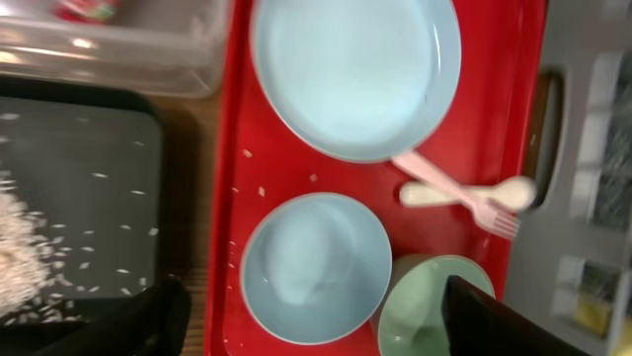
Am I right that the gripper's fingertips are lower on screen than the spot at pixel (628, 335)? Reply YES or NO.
NO
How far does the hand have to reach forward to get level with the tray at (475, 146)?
23.6 centimeters
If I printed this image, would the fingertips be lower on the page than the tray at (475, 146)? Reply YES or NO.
YES
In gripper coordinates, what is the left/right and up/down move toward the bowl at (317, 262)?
right: 0.2 centimeters, down: 12.3 centimeters
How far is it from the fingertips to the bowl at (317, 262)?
19.9 centimeters
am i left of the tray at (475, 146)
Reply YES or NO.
YES
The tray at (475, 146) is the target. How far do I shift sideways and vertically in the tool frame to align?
right: 16.2 centimeters, down: 4.1 centimeters
